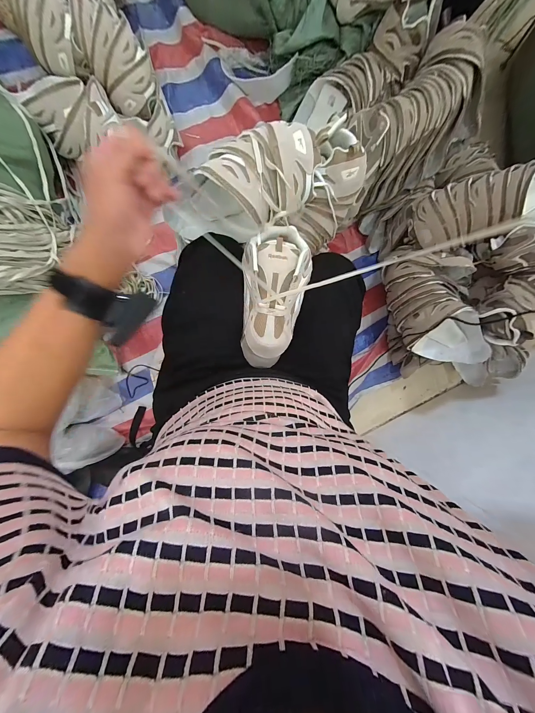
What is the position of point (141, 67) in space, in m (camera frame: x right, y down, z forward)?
(-0.305, -0.700, 0.619)

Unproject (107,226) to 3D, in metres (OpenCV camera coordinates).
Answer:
(-0.156, -0.127, 0.249)

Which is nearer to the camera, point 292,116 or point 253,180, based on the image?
point 253,180

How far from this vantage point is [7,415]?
23.0cm

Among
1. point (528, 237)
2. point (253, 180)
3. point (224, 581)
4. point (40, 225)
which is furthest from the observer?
point (528, 237)

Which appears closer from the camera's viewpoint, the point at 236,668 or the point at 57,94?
the point at 236,668

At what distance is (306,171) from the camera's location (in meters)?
0.425

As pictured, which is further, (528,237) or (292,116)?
(292,116)

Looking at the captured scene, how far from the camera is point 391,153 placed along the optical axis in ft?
2.065

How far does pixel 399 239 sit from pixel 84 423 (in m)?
1.082

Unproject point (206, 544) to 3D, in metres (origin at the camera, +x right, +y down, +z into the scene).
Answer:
(-0.034, 0.104, 0.142)

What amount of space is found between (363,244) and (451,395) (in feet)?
2.104

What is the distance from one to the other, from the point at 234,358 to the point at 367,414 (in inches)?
24.86

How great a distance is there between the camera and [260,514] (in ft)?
0.546

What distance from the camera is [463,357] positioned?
0.777 meters

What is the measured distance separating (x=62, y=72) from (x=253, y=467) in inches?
39.50

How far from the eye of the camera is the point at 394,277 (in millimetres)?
732

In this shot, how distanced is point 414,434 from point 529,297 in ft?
1.677

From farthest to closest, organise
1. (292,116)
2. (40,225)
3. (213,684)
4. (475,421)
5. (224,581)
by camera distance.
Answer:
(475,421) > (292,116) > (40,225) > (224,581) > (213,684)

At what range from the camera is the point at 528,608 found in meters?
0.129

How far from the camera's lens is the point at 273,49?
68.3 centimetres

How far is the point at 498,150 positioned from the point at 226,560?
1.517 m

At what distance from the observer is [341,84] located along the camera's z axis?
0.654 metres
